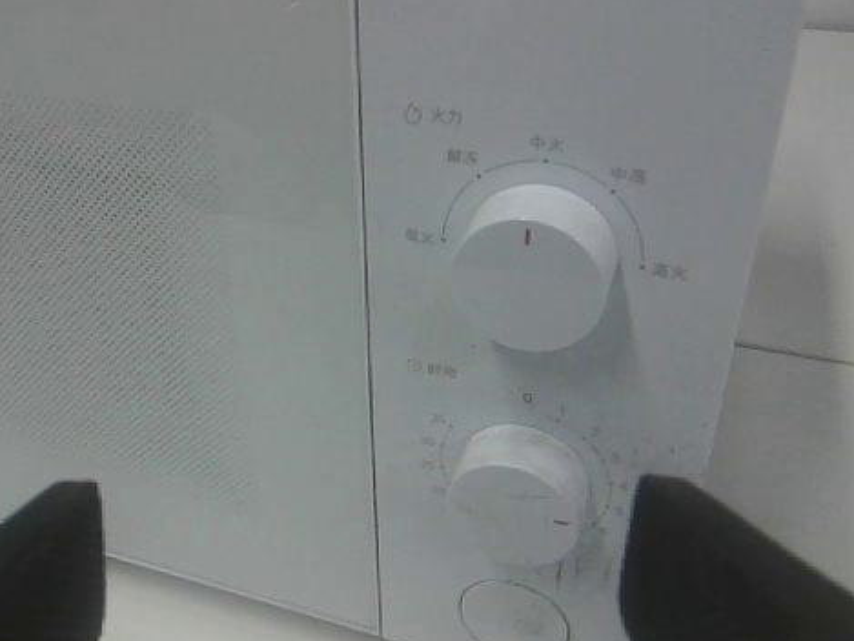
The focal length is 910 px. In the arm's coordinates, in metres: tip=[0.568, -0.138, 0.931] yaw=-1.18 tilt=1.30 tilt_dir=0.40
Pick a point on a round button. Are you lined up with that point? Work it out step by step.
Round button: pixel (514, 620)
Going straight down, the gripper lands: below the picture
Offset right in the picture ≈ 0.050 m
Offset up in the picture ≈ 0.101 m
Picture right, in the arm's axes = (cos(yaw), sin(yaw)) = (cos(-1.18), sin(-1.18)) = (0.381, -0.925)
Picture up, in the arm's axes = (-sin(yaw), cos(yaw)) = (0.925, 0.381)
Move = offset right * picture right + offset up * picture up = 0.050 * (0.381, -0.925) + 0.101 * (0.925, 0.381) = (0.112, -0.008) m
New position = tip + move = (0.568, -0.138) + (0.112, -0.008) = (0.680, -0.146) m
Length of the move = sqrt(0.112^2 + (-0.008)^2) = 0.112 m
Lined up (within 0.02 m)? 0.112 >= 0.02, so no
